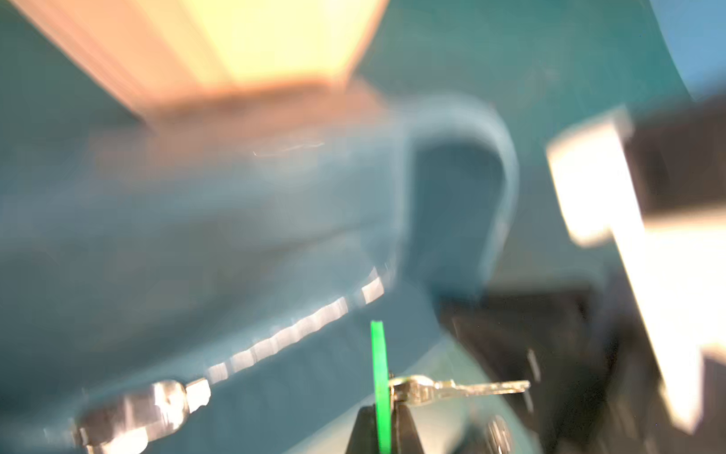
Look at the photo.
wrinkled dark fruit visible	NO
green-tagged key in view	YES
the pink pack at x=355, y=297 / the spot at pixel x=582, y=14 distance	pink pack not found
